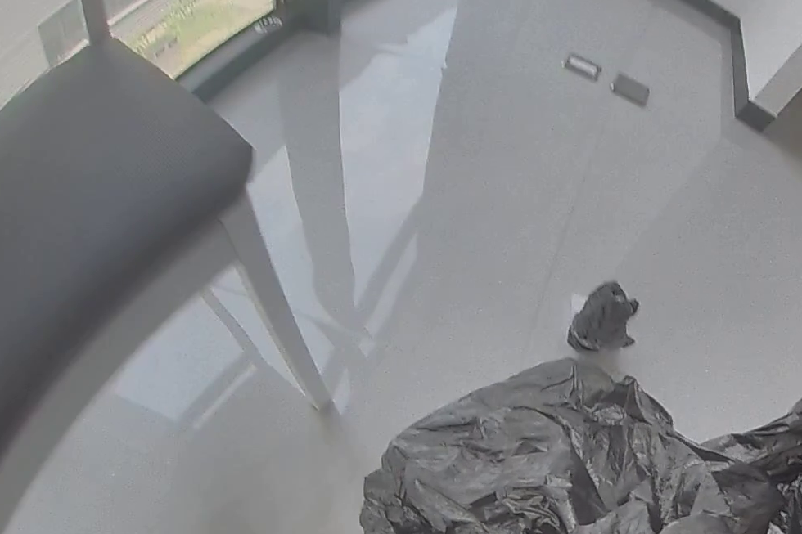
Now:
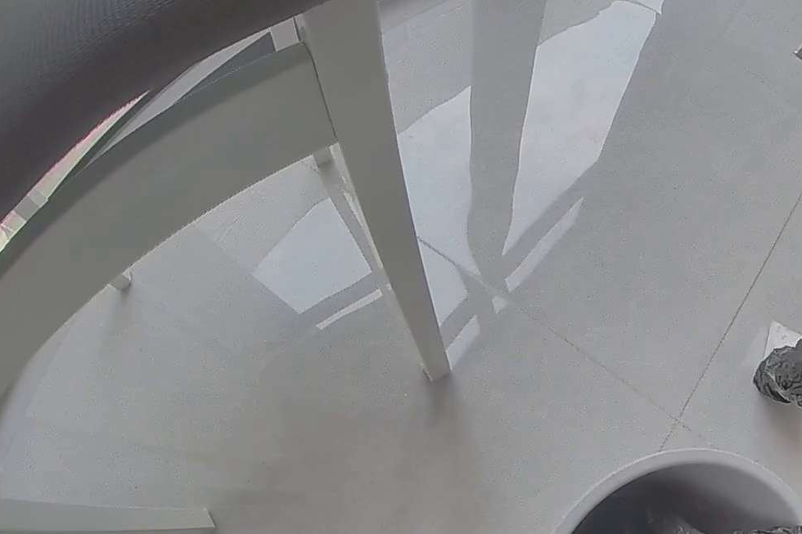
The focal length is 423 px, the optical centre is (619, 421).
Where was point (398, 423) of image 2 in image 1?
[304, 448]
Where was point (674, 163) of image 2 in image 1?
[469, 193]
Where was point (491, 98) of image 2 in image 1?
[311, 178]
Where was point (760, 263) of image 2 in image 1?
[555, 253]
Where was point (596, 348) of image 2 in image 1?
[438, 352]
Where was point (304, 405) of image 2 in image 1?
[228, 457]
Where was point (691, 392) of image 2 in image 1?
[520, 365]
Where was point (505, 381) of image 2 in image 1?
[375, 395]
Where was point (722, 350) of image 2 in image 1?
[537, 327]
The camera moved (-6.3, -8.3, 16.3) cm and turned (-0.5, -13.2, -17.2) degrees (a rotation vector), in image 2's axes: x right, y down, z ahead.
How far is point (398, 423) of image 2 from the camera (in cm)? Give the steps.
Match in image 1: (304, 448)
Lens distortion: too large to triangulate
Depth ≈ 44.1 cm
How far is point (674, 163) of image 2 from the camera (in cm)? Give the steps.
Match in image 1: (469, 193)
Lens distortion: too large to triangulate
Depth ≈ 62.5 cm
